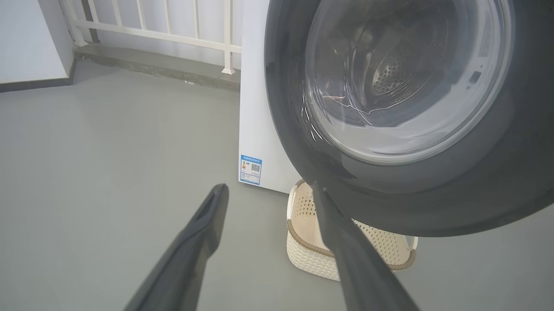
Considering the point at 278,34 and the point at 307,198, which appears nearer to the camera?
the point at 278,34

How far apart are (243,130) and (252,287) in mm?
357

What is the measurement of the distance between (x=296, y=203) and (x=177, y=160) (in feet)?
1.46

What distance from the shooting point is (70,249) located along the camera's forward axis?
17.46 inches

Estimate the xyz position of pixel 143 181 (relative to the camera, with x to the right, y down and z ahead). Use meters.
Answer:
(-0.403, 0.097, 0.632)

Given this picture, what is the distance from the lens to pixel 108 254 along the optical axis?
1.477ft

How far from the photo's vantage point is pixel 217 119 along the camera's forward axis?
990 millimetres

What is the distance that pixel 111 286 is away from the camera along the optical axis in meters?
0.40

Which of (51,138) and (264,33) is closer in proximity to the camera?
(264,33)

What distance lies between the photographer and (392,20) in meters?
0.38

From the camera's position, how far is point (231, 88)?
1250 mm

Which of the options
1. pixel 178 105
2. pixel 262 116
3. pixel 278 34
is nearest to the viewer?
pixel 278 34

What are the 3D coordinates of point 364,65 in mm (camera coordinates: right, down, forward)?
(181, -174, 433)

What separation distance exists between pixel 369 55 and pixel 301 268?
469mm

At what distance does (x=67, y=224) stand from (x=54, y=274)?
0.427 ft

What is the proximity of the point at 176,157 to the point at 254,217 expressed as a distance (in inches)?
14.47

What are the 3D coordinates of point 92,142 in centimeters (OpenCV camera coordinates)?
(-66.9, -2.6, 74.5)

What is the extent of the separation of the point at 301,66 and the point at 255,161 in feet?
0.95

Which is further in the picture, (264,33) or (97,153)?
(97,153)

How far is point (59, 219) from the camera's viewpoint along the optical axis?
1.628 feet

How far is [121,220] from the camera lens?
520mm

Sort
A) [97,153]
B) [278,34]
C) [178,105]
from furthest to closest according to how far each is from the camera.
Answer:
[178,105] > [97,153] > [278,34]

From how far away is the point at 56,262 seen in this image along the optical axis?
41.6cm
